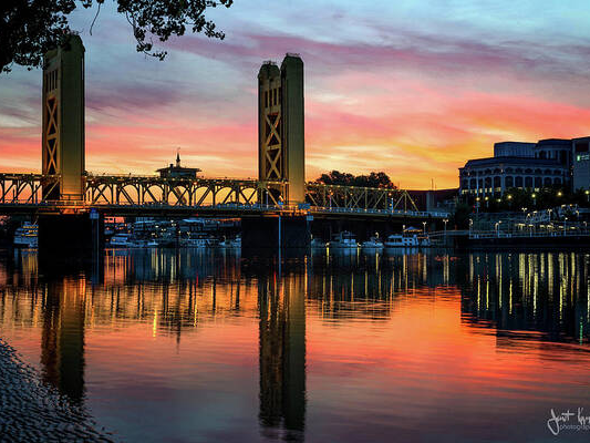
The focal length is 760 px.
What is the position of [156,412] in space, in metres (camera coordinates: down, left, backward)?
(2.93, 2.12, -11.58)

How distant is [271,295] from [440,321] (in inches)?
468

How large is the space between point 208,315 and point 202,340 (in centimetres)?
610

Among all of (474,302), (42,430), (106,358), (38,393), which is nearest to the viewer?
(42,430)

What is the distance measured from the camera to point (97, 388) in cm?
1322

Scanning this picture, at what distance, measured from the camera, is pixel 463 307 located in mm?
28689

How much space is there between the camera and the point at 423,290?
37.4 m

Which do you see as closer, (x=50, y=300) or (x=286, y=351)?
(x=286, y=351)

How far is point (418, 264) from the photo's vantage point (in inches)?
2928

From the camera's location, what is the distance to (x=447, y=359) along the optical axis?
1658cm

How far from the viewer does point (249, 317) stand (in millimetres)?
24914

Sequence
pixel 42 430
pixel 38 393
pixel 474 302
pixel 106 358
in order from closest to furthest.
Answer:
pixel 42 430 → pixel 38 393 → pixel 106 358 → pixel 474 302

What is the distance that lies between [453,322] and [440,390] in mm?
10505

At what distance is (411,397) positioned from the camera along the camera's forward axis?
500 inches

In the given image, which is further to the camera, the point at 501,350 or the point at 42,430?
the point at 501,350

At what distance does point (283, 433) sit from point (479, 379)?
5.20m

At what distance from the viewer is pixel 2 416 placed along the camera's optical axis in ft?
35.6

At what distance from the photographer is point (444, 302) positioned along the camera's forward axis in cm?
3056

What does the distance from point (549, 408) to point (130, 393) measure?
6887mm

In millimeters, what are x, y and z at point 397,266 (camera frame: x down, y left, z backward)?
(4077, -9355, -68674)

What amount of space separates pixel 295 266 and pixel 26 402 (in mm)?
55624

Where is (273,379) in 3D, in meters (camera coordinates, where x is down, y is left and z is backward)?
(2.97, 0.40, -14.22)

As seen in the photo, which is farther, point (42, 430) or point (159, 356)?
point (159, 356)
